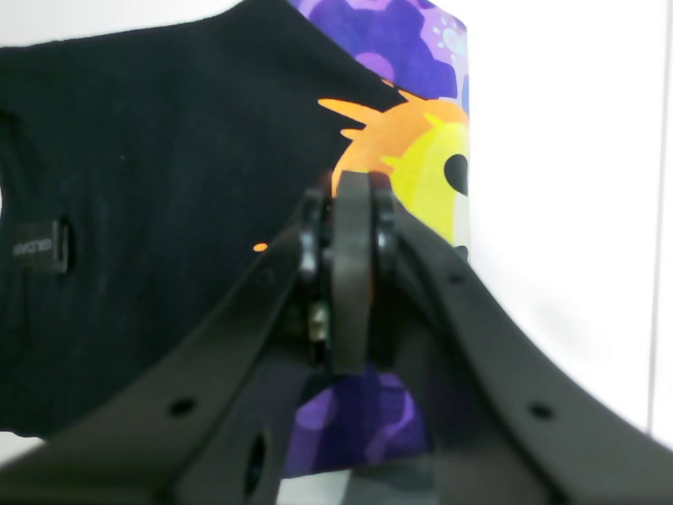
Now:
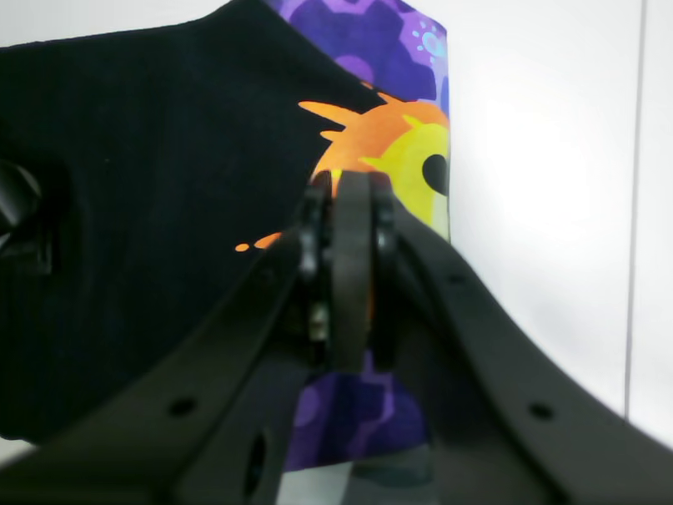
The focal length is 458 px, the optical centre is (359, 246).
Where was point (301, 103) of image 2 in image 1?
[320, 101]
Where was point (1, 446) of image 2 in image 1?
[12, 444]
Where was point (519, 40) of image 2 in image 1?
[540, 38]
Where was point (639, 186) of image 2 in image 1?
[662, 188]
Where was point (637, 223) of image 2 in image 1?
[660, 225]
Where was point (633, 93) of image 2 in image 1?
[657, 93]
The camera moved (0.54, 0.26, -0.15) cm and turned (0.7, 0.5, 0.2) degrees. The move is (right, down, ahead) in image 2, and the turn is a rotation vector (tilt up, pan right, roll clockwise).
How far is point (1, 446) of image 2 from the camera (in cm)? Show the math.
In image 1: (12, 444)
Lens distortion: small
Corrected for the turn = (12, 444) rotated by (-0.7, -0.5, -0.2) degrees = (4, 453)
Shift in y = 453 − 446 = 7 px, too small to triangulate
Depth ≈ 25.1 cm
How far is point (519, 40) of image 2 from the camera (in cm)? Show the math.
In image 1: (540, 38)
Lens distortion: small
Corrected for the turn = (540, 38) rotated by (-0.7, -0.5, -0.2) degrees = (534, 45)
Shift in x = 534 − 519 = 15 px
Pixels from centre = 534 − 359 = 175 px
Depth = (focal length × move right − pixels from centre × move ahead) / shift = (458 × 0.54 − 175 × (-0.15)) / 15 = (247.32 − (-26.25)) / 15 = 273.57 / 15 = 18.2 cm
